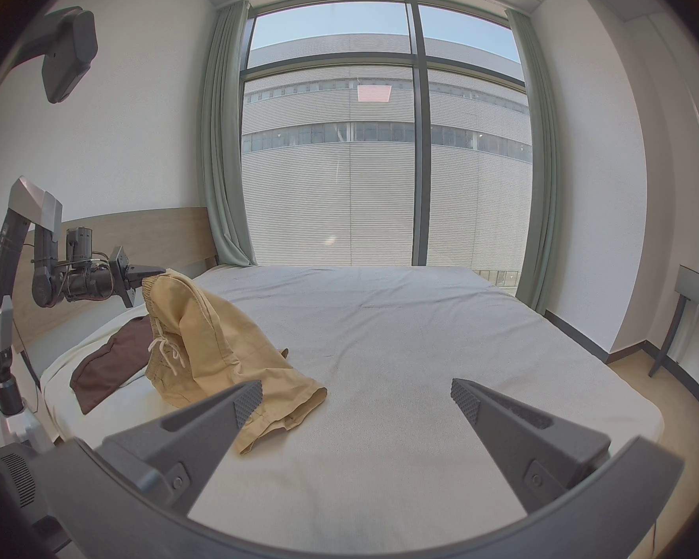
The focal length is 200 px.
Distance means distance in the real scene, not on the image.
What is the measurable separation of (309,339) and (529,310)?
93.0 cm

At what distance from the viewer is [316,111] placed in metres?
1.256

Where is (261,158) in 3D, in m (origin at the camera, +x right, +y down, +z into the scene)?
(-0.684, -0.934, 1.368)

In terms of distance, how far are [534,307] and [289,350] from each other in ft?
5.908

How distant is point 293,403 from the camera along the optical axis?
357mm

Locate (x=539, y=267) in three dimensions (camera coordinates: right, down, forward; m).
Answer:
(1.462, -0.093, 1.202)

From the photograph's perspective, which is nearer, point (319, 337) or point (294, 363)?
point (294, 363)

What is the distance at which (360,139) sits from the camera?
132.0 cm

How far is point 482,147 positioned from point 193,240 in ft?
7.234

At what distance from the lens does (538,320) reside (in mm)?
614

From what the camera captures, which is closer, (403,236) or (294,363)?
(294,363)

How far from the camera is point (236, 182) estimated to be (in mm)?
1275

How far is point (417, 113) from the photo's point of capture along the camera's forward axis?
3.833 ft

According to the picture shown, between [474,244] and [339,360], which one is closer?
[339,360]

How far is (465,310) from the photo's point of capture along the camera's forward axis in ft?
2.429

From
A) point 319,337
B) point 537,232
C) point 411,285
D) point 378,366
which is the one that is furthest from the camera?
point 537,232

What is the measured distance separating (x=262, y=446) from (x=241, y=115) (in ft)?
6.530

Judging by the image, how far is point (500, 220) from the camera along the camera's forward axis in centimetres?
130.5

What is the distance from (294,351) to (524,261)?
1.714 metres

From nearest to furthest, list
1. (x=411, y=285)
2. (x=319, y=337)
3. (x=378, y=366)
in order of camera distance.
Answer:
(x=378, y=366), (x=319, y=337), (x=411, y=285)

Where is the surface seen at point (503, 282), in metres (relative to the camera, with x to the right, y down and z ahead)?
(1.289, 0.024, 1.448)

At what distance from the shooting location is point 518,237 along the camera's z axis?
1.324 meters

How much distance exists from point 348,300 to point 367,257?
773 mm
